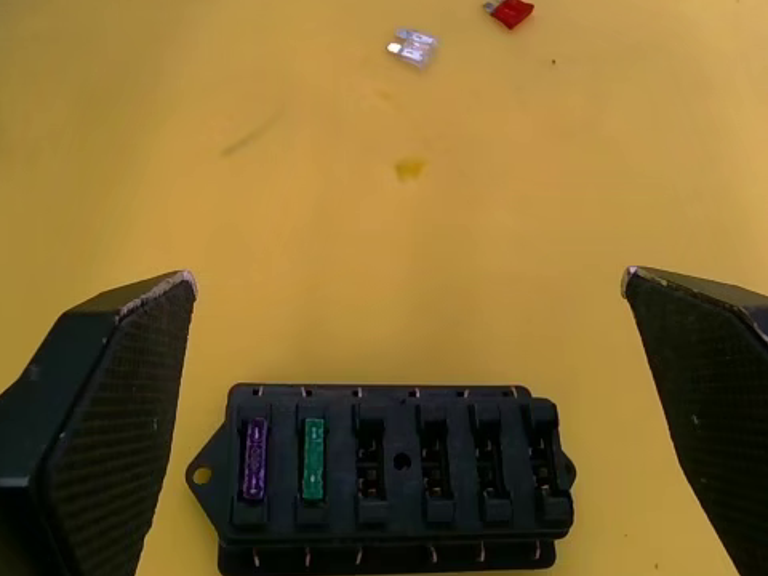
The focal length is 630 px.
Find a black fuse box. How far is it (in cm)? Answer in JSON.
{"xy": [320, 479], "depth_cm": 15.8}
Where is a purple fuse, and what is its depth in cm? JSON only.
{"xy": [253, 471], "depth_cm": 15.8}
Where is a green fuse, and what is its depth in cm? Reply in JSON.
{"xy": [314, 424], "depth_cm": 16.5}
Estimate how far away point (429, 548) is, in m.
0.166
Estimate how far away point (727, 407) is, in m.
0.076
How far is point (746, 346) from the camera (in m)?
0.071
